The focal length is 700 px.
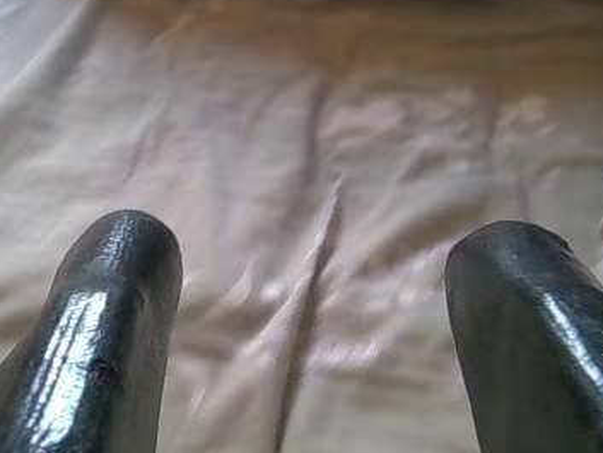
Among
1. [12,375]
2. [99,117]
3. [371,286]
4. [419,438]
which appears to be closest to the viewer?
[12,375]

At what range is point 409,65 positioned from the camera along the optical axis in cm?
58.0

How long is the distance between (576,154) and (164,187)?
0.299m

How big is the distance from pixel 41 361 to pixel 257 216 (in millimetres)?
392

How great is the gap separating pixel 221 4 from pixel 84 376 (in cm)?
61.8

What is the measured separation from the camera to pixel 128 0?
637mm

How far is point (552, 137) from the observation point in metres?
0.528

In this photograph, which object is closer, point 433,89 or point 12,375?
point 12,375

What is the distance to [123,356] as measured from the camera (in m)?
0.068

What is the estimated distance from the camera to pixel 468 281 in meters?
0.101

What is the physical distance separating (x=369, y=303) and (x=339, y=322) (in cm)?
2.3

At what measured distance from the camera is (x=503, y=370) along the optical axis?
87 millimetres

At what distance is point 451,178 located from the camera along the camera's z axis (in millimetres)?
493

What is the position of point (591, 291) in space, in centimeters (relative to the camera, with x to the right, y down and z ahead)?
(3.3, 0.7, 8.0)

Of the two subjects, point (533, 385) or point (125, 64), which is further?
point (125, 64)

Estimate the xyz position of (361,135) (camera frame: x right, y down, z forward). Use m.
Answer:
(0.043, -0.068, 0.520)

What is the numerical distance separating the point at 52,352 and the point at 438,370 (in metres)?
0.336

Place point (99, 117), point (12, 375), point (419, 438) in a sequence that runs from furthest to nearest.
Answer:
point (99, 117) > point (419, 438) > point (12, 375)

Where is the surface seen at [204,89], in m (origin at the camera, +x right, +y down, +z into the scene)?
(-0.080, -0.110, 0.552)

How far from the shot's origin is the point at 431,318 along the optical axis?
0.403 metres

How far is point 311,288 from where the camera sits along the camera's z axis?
1.364 ft

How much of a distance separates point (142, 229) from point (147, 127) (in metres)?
0.438

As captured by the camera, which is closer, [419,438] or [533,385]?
[533,385]
